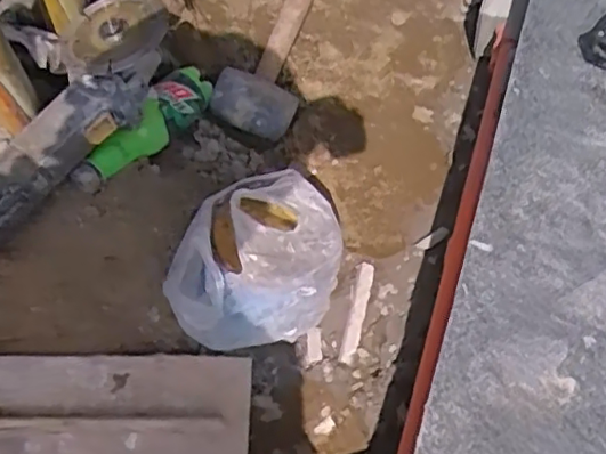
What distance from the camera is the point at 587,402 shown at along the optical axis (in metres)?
0.51

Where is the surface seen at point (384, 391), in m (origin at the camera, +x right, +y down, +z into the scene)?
(0.075, 0.153, 0.665)

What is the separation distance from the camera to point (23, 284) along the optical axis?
2.271ft

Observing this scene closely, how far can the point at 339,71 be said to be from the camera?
0.89 meters

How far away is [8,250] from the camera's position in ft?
2.23

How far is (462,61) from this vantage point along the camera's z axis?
34.04 inches

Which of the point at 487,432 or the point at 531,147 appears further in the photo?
the point at 531,147

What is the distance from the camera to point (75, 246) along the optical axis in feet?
2.29

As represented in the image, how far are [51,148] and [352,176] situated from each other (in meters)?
0.33

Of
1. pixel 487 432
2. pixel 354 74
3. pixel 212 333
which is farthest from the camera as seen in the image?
pixel 354 74

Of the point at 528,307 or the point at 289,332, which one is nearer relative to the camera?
the point at 528,307

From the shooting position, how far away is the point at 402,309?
0.71m

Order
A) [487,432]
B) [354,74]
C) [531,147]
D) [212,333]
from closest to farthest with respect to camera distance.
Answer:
[487,432], [531,147], [212,333], [354,74]

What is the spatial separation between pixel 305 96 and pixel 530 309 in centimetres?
42.9

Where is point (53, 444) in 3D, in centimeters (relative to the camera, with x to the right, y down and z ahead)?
(-22.7, 19.7, 65.6)

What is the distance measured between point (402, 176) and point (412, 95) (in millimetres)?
116

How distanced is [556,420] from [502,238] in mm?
148

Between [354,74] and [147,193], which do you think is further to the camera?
[354,74]

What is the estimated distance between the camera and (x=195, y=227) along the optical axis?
65.0 centimetres

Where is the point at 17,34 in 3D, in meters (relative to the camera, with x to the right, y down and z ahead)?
(-0.270, -0.182, 0.670)

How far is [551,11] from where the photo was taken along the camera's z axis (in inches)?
27.65

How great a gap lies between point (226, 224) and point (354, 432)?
0.23 metres

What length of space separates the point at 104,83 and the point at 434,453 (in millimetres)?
435
